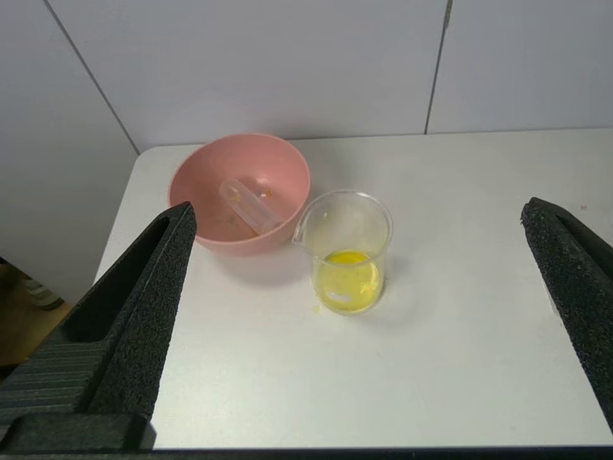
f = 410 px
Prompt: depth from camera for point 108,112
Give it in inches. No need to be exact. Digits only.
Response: 21

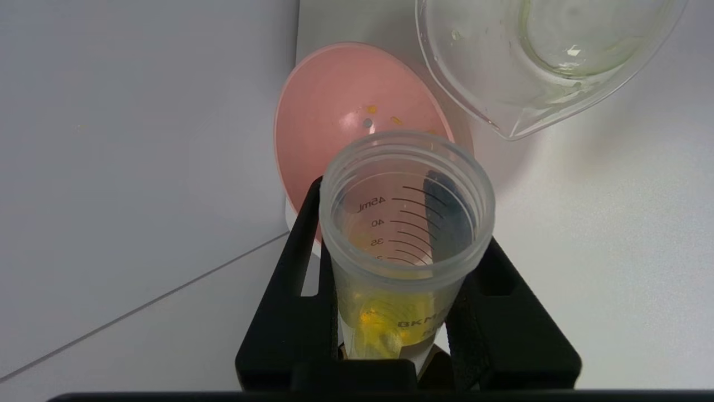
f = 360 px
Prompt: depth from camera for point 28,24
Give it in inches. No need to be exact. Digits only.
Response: 7

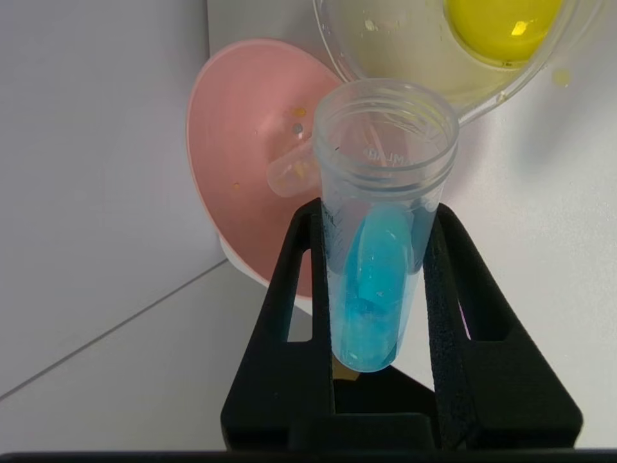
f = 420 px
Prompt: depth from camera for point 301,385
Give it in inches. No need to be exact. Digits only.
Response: 3

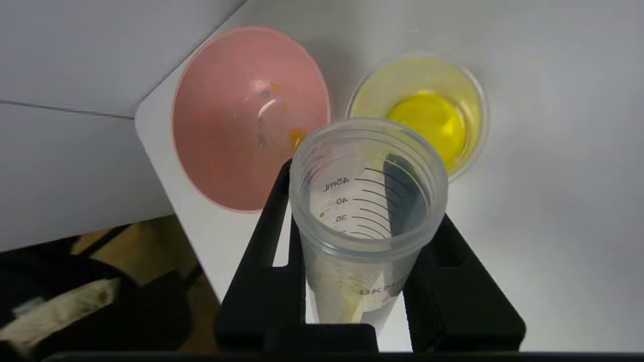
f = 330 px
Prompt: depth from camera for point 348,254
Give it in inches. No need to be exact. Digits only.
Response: 3

